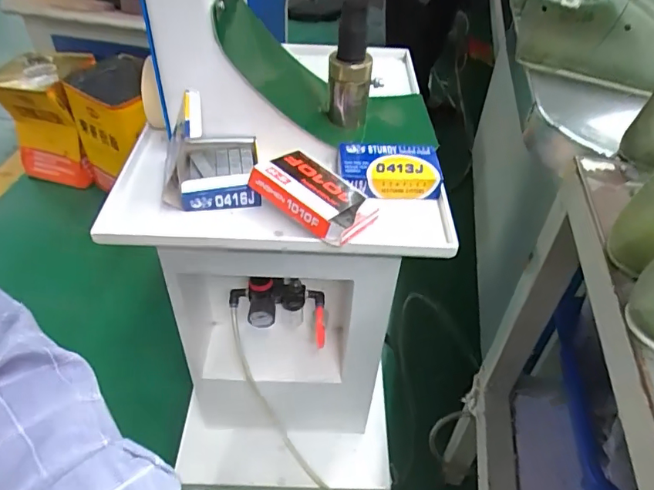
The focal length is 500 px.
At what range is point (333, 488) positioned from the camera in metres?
0.86

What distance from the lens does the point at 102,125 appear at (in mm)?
1314

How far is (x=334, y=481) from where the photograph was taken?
0.86 m

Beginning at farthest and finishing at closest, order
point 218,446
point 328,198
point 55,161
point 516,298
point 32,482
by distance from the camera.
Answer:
point 55,161
point 218,446
point 516,298
point 328,198
point 32,482

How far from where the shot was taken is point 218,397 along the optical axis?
85.8 centimetres

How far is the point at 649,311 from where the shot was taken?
0.32m

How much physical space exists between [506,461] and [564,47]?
0.55 meters

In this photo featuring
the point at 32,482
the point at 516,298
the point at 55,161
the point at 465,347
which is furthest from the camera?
the point at 55,161

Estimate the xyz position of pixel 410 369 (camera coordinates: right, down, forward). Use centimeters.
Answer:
(21.9, 32.6, 131.0)

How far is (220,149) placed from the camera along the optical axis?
2.039 ft

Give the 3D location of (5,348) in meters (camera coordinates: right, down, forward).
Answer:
(-0.164, 0.053, 0.254)

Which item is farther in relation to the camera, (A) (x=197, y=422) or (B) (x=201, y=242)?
(A) (x=197, y=422)

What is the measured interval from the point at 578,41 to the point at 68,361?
60.6cm

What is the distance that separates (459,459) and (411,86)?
664mm

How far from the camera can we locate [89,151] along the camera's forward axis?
4.639 ft

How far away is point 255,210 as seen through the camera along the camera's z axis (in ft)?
1.85

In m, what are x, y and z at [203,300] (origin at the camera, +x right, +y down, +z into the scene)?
(-0.205, 0.093, 0.834)

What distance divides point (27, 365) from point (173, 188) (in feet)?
1.10

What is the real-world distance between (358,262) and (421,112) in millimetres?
278

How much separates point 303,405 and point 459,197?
2.868ft

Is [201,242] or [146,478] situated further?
[201,242]

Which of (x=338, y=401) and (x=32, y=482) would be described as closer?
(x=32, y=482)

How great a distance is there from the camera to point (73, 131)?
1.38 m
